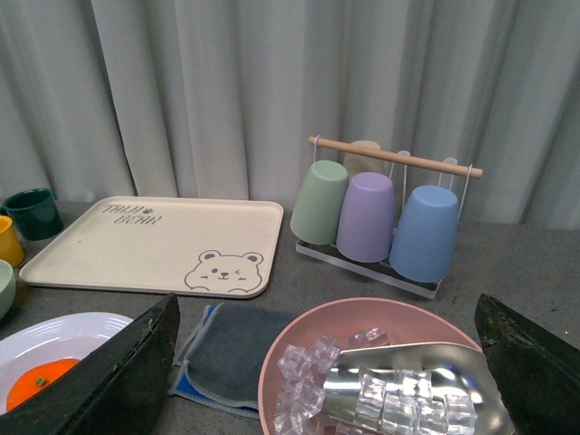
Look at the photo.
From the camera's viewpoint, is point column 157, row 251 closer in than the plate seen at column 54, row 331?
No.

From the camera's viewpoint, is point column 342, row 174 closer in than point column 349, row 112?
Yes.

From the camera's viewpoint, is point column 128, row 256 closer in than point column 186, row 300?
No.

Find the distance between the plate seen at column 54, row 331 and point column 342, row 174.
They're about 40.6cm apart.

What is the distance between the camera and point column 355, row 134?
I'd say 65.5cm.

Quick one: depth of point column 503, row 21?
The depth is 54.3cm.

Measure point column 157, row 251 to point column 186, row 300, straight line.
That's roughly 13.7cm.

